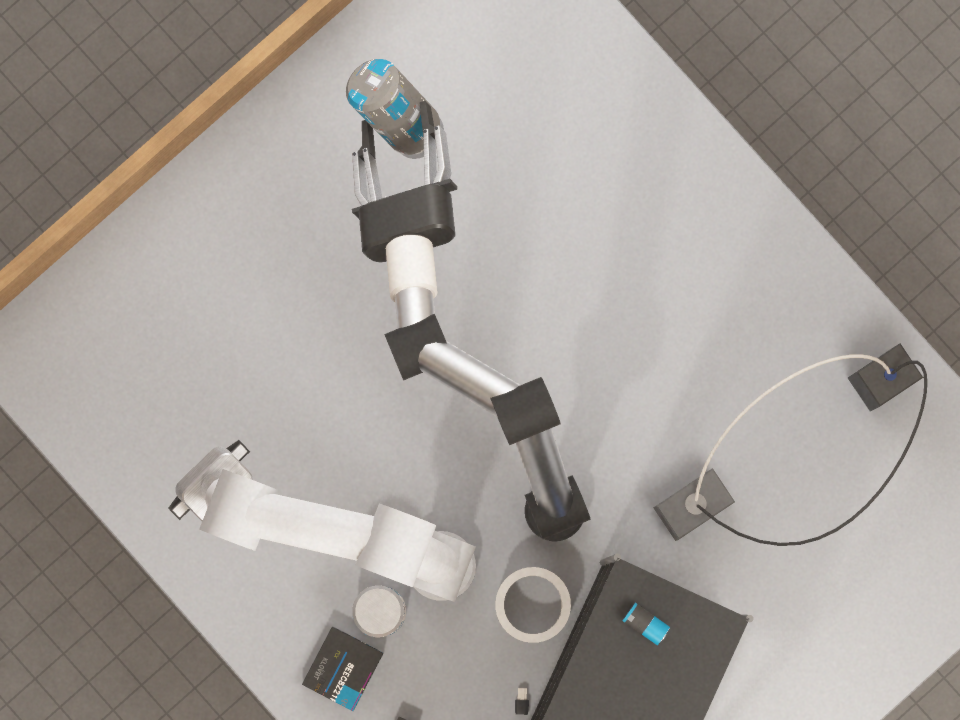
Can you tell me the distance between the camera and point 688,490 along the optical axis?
426.6cm

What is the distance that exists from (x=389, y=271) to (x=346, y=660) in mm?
574

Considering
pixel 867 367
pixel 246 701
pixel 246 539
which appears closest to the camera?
pixel 246 539

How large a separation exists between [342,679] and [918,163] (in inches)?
54.93

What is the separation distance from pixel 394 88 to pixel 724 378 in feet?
2.060

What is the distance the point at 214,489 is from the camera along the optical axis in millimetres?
3832

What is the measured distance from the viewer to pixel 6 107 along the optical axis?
5.131 meters

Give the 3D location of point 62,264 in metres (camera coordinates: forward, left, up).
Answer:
(4.360, 0.552, 0.126)

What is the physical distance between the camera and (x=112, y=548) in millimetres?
5080

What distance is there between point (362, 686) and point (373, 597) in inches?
5.89

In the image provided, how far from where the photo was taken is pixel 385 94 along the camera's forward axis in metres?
4.056

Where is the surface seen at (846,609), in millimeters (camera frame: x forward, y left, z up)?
(4325, -480, -327)

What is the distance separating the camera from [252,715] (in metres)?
5.060

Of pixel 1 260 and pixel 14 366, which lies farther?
pixel 1 260

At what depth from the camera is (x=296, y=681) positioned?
4319 mm

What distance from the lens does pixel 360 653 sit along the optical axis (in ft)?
14.086

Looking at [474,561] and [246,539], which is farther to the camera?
[474,561]
